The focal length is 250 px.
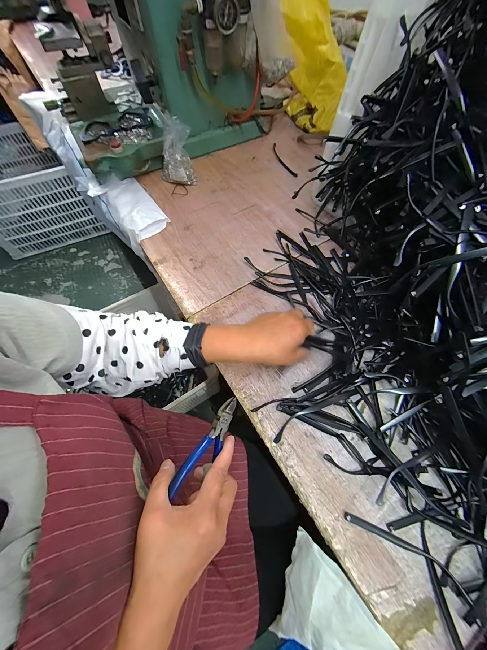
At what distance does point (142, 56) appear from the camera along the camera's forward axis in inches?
19.67

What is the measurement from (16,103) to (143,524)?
1.883 meters

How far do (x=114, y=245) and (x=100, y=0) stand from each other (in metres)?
1.012

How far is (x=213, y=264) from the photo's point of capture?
463 mm

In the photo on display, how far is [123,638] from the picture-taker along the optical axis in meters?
0.196

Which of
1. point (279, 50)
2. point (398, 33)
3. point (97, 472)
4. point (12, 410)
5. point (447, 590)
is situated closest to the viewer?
point (12, 410)

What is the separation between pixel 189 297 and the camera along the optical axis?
0.434 metres

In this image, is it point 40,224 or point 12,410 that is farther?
point 40,224

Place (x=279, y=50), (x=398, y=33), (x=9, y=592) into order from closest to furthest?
(x=9, y=592) → (x=398, y=33) → (x=279, y=50)

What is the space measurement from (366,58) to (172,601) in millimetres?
640

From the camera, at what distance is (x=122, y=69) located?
773mm

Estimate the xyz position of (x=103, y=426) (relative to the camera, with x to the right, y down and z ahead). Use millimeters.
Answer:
(-134, 96, 245)

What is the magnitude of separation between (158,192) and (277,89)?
0.538 metres

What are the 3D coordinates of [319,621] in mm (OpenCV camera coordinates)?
(90, 352, 307)

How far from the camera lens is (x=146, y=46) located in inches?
18.16

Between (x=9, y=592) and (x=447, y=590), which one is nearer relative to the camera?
(x=9, y=592)

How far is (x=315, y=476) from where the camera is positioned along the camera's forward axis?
32.1 cm

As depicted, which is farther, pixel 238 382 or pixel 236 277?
pixel 236 277

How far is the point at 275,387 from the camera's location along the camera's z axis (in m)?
0.366

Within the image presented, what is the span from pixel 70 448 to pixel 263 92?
97.5 centimetres

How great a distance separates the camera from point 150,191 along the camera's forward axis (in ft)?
1.807

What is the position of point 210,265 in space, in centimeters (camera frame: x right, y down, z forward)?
(-6.1, -11.2, 46.2)

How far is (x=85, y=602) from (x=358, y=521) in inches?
10.92
